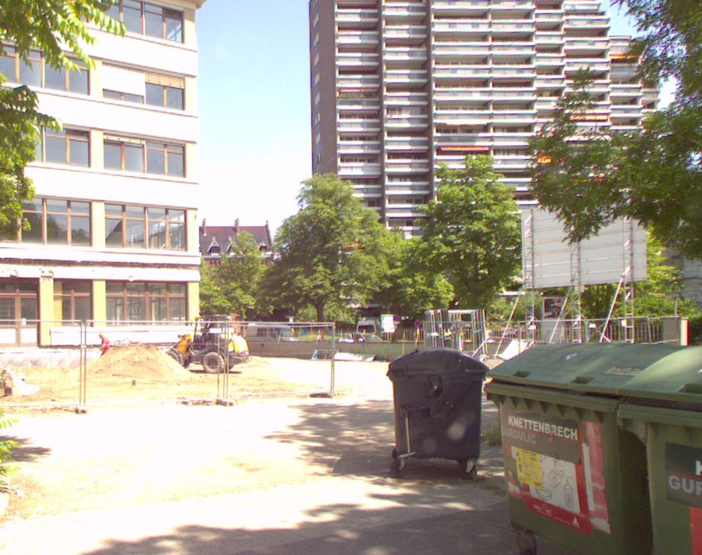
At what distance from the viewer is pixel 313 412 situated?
13717mm

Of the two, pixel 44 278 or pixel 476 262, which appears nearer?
pixel 44 278

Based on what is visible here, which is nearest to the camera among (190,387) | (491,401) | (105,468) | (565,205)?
(491,401)

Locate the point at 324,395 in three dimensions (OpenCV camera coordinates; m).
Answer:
(-0.85, 3.15, 17.65)

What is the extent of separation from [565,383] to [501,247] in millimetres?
34942

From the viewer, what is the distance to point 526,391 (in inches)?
171

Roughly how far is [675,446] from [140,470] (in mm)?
5693

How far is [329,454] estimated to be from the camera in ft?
28.5

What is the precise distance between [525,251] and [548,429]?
2879cm

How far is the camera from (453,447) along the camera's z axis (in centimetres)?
749

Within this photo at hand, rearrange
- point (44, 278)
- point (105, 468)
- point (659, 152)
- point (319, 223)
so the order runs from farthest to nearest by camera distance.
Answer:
point (319, 223), point (44, 278), point (659, 152), point (105, 468)

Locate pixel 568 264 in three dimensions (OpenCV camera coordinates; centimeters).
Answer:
(855, -39, 3094)

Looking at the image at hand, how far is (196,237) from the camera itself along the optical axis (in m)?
36.8

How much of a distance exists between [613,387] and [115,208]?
3459 cm

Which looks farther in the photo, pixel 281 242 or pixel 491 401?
pixel 281 242

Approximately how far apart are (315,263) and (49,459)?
3917 centimetres

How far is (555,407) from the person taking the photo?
13.7 ft

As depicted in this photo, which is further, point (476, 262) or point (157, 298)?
point (476, 262)

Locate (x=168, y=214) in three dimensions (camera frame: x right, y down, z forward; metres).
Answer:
(-10.53, -3.67, 35.89)

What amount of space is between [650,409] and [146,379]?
69.8 ft

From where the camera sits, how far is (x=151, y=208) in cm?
3502

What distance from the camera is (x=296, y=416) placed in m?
13.0

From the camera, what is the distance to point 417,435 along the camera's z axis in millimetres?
7551
